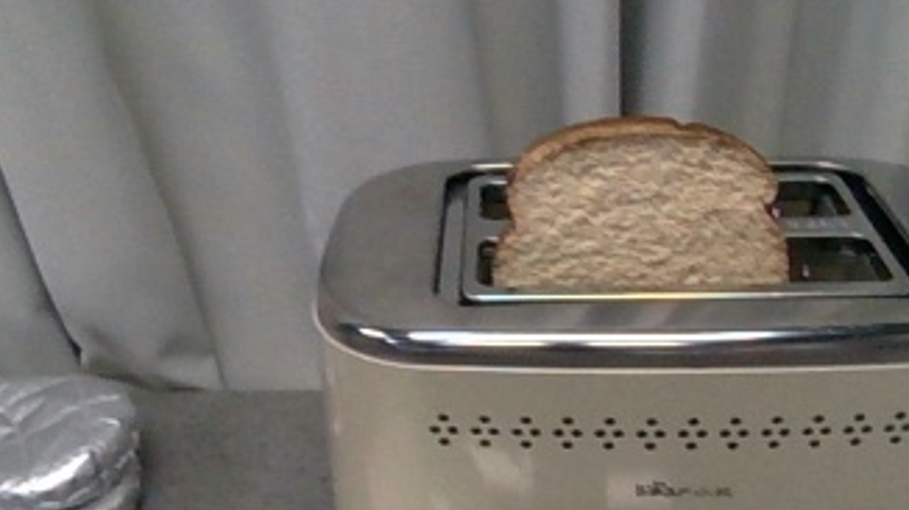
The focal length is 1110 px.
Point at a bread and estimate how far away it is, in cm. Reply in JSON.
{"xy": [631, 202], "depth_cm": 36.6}
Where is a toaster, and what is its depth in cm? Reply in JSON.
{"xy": [787, 452], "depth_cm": 35.9}
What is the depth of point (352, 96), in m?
0.551
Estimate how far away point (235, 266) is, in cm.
64.2
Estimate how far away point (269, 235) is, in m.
0.631
